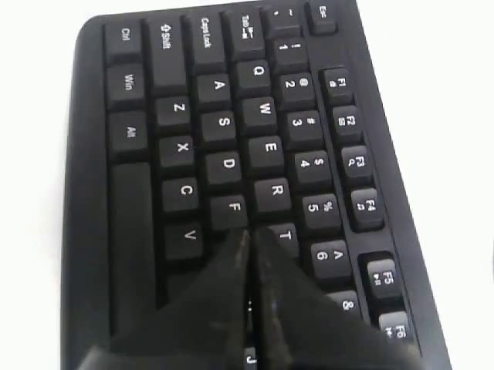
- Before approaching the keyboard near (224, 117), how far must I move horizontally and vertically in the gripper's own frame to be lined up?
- 0.011 m to the left, 0.036 m up
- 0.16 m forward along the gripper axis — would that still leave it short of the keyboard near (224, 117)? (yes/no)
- no
